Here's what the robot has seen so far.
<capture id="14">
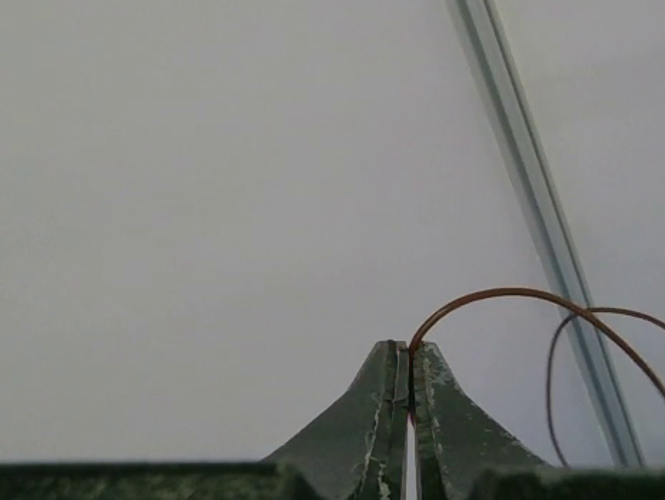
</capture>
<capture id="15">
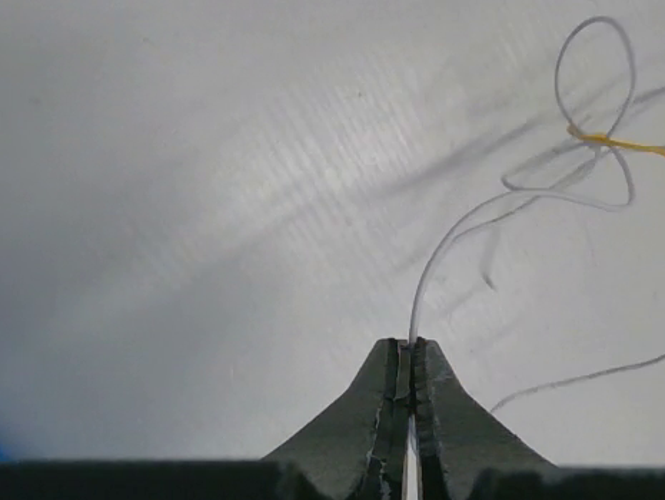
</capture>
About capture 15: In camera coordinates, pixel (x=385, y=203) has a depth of 9.9 in.
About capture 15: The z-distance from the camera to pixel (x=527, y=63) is 10.2 in.
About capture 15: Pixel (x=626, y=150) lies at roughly 10.9 in from the camera.
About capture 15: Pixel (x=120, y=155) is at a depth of 8.9 in.
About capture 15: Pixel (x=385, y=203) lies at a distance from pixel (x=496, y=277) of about 2.4 in.
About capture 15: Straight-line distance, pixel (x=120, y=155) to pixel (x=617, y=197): 8.3 in.
